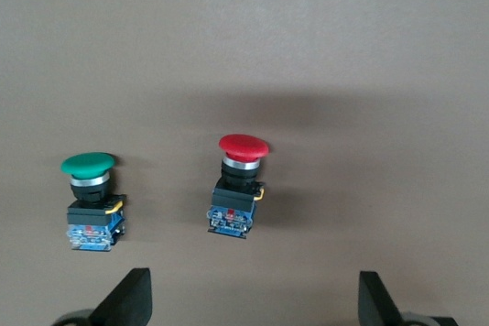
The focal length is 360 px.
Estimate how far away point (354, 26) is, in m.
0.27
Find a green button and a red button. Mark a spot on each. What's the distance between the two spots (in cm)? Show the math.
Green button: at (91, 165), depth ≈ 27.8 cm
Red button: at (244, 148), depth ≈ 27.0 cm
Difference in the image plane ≈ 12.2 cm
Depth difference = 27.8 - 27.0 = 0.8 cm
Distance = √(difference in the image plane² + depth difference²) = √(12.2² + 0.8²) = 12.2 cm
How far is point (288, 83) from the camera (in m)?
0.28
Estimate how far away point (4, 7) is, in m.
0.27
